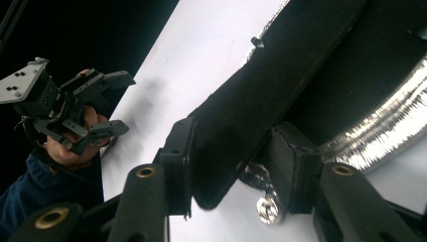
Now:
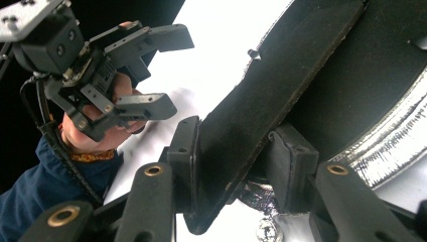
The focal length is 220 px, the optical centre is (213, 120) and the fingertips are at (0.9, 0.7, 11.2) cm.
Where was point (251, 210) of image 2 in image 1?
[253, 189]
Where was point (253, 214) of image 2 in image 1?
[255, 193]
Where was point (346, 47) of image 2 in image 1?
[351, 37]
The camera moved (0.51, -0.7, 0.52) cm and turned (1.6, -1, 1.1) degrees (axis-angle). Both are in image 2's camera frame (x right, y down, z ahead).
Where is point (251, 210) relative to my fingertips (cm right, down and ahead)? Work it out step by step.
Same point in image 1: (253, 189)
Lens distortion: small
Corrected for the turn = (253, 189) rotated by (-1.6, 1, -1.1) degrees = (259, 195)
Disparity in y = 195 − 210 = -15 px
Pixels from centre = 195 − 120 = 75 px
Depth = (focal length × move down − pixels from centre × move ahead) ÷ disparity = (220 × (-0.7) − 75 × 0.52) ÷ (-15) = (-154 − 39) ÷ (-15) = -193 ÷ (-15) = 12.9 cm
Right of the camera = (x − centre x) × depth ÷ focal length = (251 − 213) × 12.9 ÷ 220 = 2.2 cm
Down from the camera = (y − centre y) × depth ÷ focal length = (210 − 120) × 12.9 ÷ 220 = 5.3 cm
Offset = (right, down, depth) − fingertips = (2.2, 5.3, 12.9) − (0.9, 0.7, 11.2) = (1.3, 4.6, 1.7) cm
Between the fingers? no
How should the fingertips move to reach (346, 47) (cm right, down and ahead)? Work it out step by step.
Same point in image 1: (351, 37)
Lens distortion: small
Corrected for the turn = (351, 37) rotated by (-1.6, 1, -1.1) degrees = (353, 40)
Disparity in x = 353 − 346 = 7 px, too small to triangulate
Estimated depth ≈ 9.5 cm
Right of the camera = (x − centre x) × depth ÷ focal length = (346 − 213) × 9.5 ÷ 220 = 5.7 cm
Down from the camera = (y − centre y) × depth ÷ focal length = (47 − 120) × 9.5 ÷ 220 = -3.2 cm
Offset = (right, down, depth) − fingertips = (5.7, -3.2, 9.5) − (0.9, 0.7, 11.2) = (4.8, -3.9, -1.7) cm
Between the fingers? no
